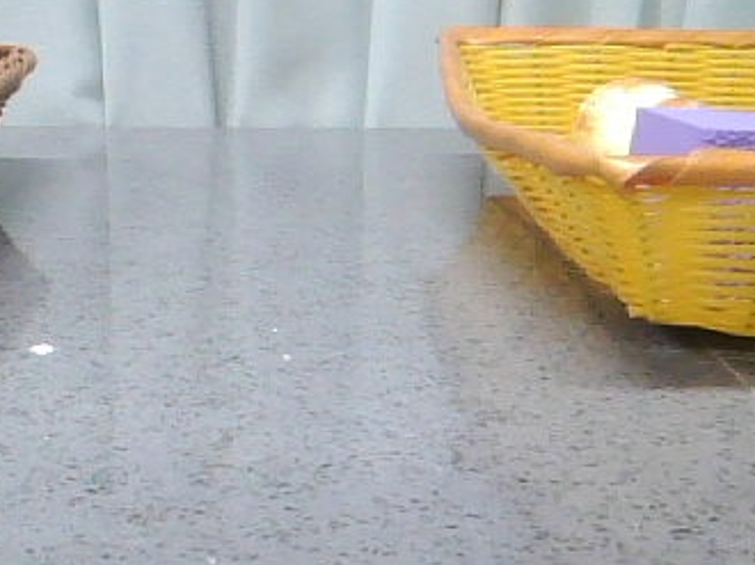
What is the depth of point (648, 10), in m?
0.824
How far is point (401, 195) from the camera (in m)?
0.849
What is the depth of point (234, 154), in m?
0.856
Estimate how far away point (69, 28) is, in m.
0.812
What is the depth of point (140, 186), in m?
0.850
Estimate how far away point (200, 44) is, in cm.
81.1
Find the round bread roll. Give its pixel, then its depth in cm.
(607, 117), 58.7 cm
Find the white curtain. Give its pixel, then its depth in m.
(129, 12), 0.798 m
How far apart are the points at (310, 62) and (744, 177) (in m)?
0.548
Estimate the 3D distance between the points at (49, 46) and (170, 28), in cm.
9.0
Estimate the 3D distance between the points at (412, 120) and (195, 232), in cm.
18.1
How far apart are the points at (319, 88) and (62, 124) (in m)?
0.192
